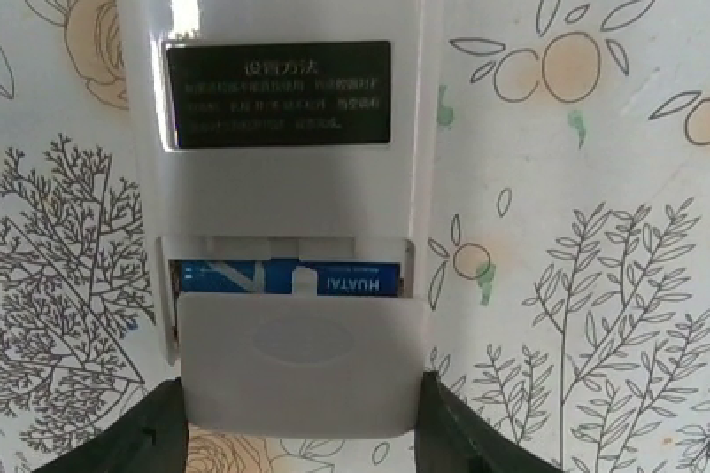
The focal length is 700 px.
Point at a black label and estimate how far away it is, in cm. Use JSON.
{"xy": [245, 94], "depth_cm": 11.7}
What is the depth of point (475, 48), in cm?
12.9
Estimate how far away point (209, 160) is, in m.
0.123
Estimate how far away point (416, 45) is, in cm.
11.3
